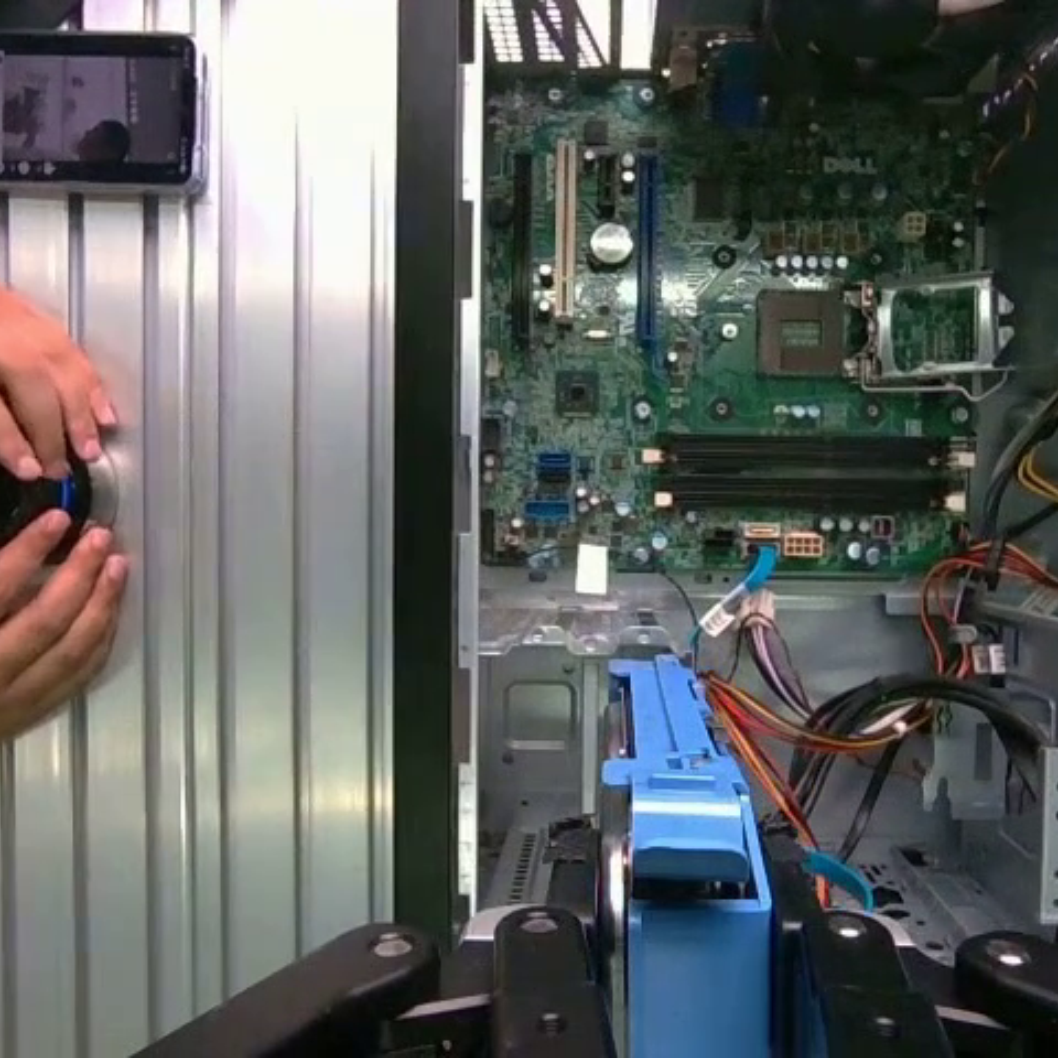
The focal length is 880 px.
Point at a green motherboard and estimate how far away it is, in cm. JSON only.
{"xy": [691, 265], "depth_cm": 43.1}
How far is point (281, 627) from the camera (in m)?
0.458
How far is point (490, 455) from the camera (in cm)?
42.4
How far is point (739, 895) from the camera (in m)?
0.128
